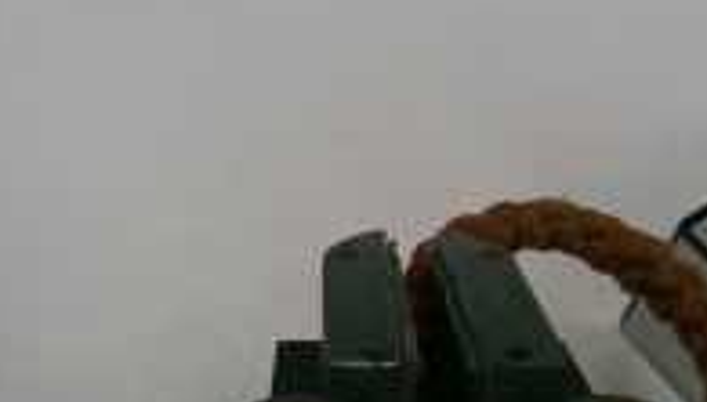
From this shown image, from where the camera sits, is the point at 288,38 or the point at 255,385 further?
the point at 288,38

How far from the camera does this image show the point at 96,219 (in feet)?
0.588

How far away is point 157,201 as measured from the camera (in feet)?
0.601

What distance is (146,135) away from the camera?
0.195 metres

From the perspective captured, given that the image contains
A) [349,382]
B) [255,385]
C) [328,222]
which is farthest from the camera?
[328,222]

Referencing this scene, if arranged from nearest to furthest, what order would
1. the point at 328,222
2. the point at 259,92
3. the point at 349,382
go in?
the point at 349,382 < the point at 328,222 < the point at 259,92

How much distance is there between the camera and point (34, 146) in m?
0.191

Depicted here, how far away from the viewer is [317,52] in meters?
0.214

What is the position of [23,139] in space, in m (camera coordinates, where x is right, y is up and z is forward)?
(-0.081, 0.015, 0.193)

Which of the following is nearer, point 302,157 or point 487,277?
point 487,277

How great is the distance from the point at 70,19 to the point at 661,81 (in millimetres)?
161

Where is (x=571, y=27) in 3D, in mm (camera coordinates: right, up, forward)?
(61, 48, 224)

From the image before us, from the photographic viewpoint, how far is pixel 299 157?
0.192m

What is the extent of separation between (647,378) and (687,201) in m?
0.050

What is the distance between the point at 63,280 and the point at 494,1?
14.0 centimetres

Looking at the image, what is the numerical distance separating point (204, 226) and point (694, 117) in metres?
0.127

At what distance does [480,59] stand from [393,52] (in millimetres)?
23

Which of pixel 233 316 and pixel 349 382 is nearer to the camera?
pixel 349 382

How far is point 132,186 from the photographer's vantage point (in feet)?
0.608

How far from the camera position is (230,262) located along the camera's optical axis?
0.569ft

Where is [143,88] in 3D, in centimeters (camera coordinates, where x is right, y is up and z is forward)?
(-5.4, 2.9, 20.4)

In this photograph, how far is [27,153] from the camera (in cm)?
19.0

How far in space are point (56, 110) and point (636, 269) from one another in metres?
0.155
